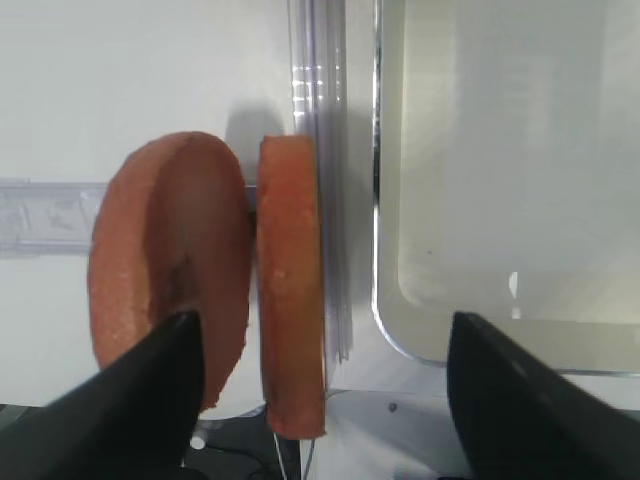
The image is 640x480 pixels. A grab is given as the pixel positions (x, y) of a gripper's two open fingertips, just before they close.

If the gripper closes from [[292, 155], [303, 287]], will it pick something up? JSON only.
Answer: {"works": false, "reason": "finger_hits_object"}

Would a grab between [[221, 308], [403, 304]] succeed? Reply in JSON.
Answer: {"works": true}

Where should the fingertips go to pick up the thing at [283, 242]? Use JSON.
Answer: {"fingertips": [[243, 277], [373, 269]]}

